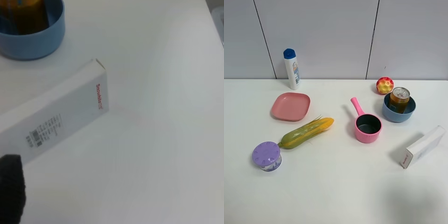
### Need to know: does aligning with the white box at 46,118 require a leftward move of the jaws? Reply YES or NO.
YES.

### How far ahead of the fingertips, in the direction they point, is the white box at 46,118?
23.0 centimeters or so.

